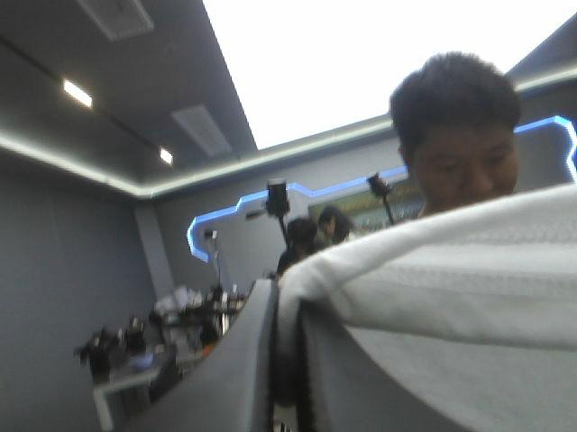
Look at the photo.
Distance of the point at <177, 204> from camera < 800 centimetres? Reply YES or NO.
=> YES
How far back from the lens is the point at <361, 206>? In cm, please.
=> 444.3 centimetres
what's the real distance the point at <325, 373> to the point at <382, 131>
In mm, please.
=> 4635 millimetres
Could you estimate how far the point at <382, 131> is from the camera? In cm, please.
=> 455.2 centimetres
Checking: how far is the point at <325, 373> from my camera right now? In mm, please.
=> 74 millimetres
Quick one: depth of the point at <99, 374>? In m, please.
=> 2.305 metres
